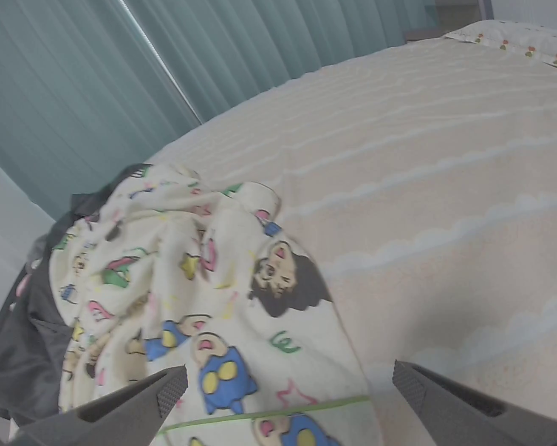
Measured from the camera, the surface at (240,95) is 116 cm away.
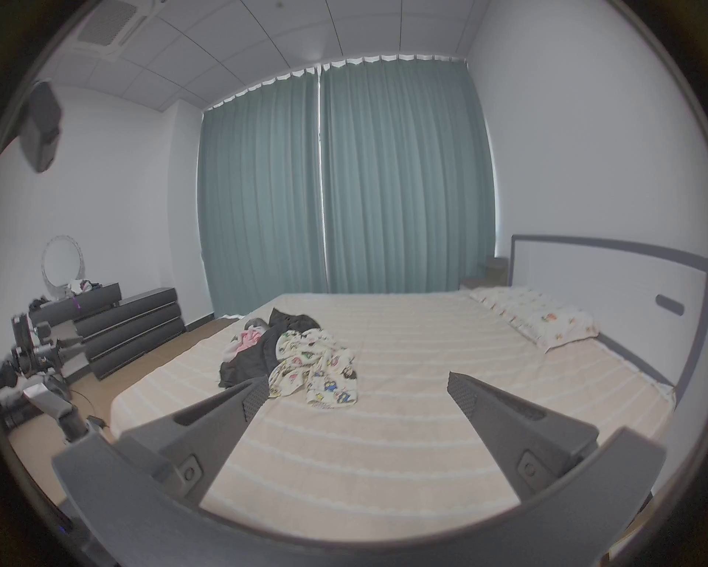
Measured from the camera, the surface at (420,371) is 57 cm away.
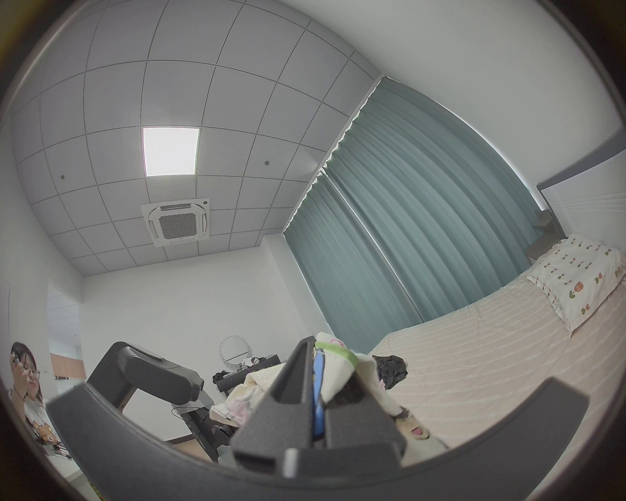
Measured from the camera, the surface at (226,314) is 261 cm away.
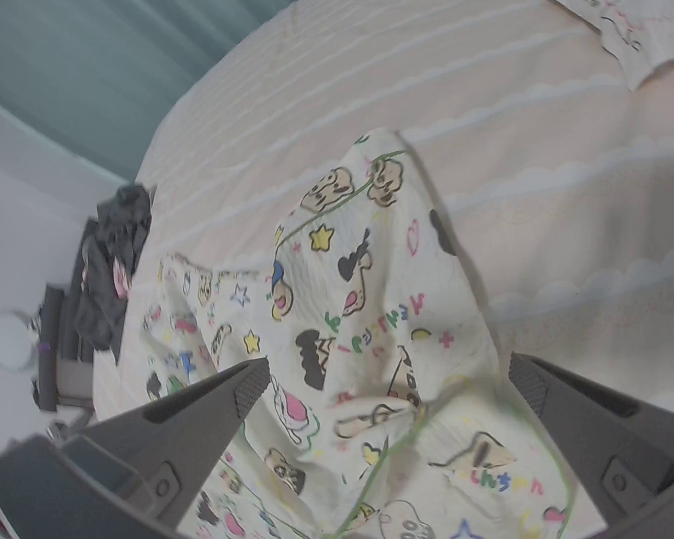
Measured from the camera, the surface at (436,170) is 17 cm away.
